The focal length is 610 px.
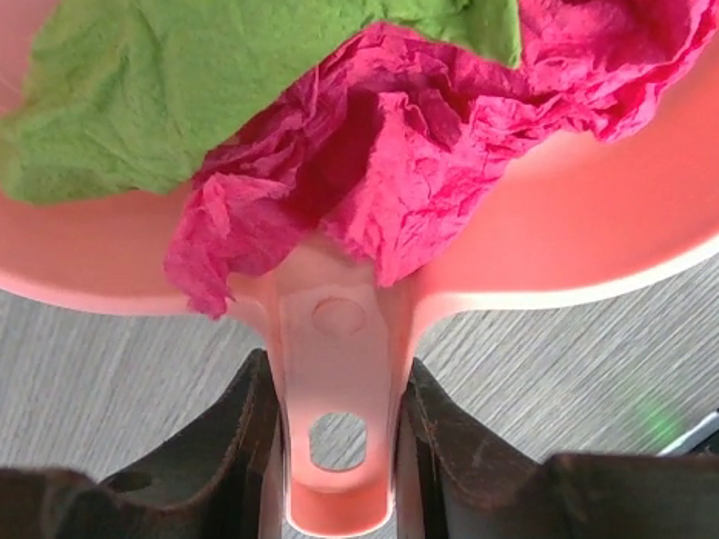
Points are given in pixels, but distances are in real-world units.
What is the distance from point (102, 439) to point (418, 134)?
14.6 cm

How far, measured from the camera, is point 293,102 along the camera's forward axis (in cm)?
8.7

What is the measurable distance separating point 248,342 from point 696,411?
166 millimetres

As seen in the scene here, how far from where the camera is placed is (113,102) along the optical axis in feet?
0.271

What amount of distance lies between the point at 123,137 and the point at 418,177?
0.042m

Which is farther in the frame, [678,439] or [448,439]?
[678,439]

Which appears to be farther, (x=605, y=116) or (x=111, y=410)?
(x=111, y=410)

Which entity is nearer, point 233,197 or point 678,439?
point 233,197

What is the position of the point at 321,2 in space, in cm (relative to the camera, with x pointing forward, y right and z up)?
(7.0, -0.4, 3.1)

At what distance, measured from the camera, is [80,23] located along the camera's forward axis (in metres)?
0.082

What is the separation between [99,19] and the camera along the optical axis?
3.16 inches

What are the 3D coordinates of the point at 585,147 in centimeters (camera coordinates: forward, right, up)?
(11.0, 4.1, 2.2)

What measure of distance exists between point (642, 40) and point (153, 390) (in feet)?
0.479

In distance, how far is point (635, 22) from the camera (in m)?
0.085

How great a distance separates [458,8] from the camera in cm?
7.3

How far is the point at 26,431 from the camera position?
6.83 inches

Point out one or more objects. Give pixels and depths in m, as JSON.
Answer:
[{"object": "dustpan handle", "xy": [337, 327], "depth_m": 0.110}, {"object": "green scrap", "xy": [260, 28], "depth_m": 0.072}, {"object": "pan wall", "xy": [661, 214], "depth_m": 0.097}, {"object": "magenta scrap", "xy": [431, 151], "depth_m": 0.088}]

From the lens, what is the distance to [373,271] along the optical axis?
0.104 metres
